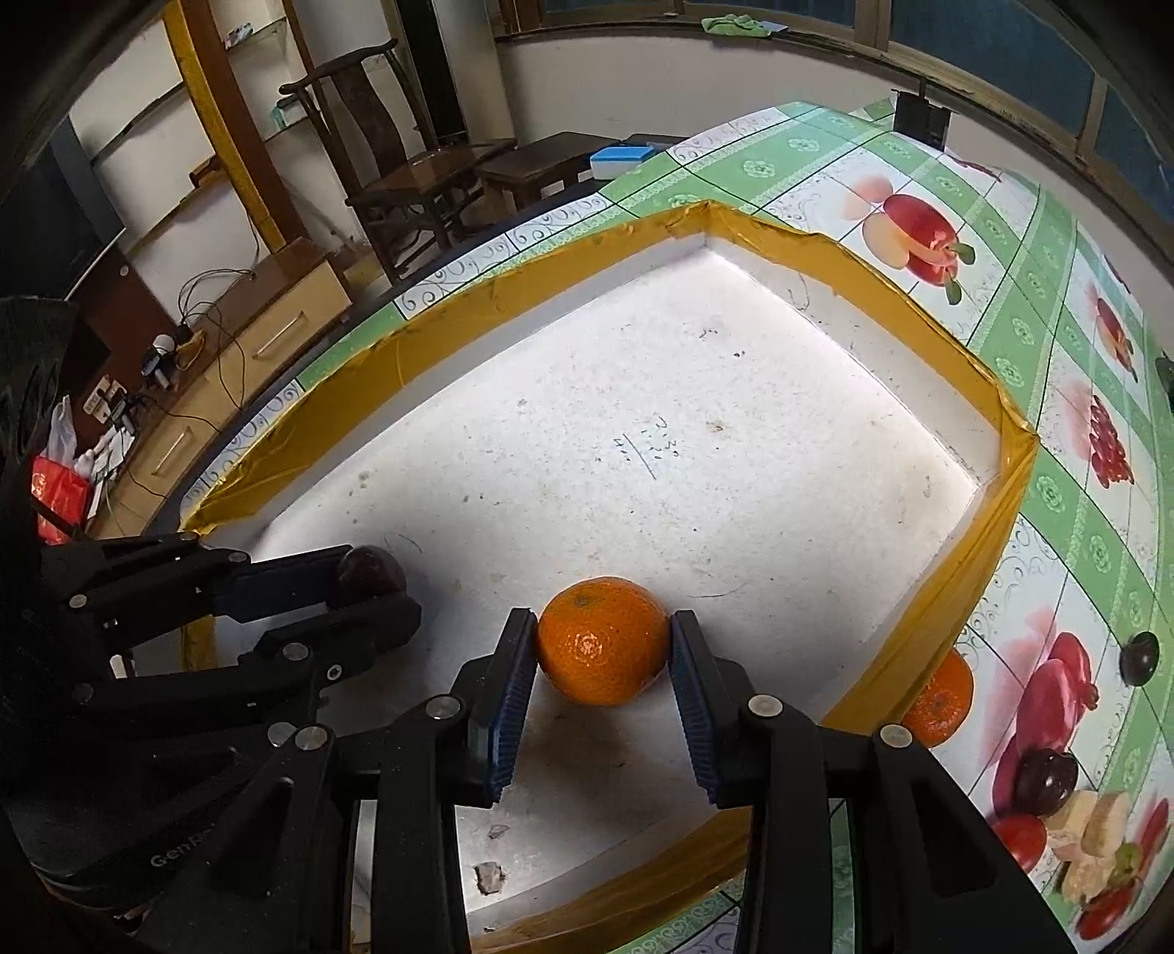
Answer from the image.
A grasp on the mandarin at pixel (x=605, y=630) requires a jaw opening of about 3.3 cm.
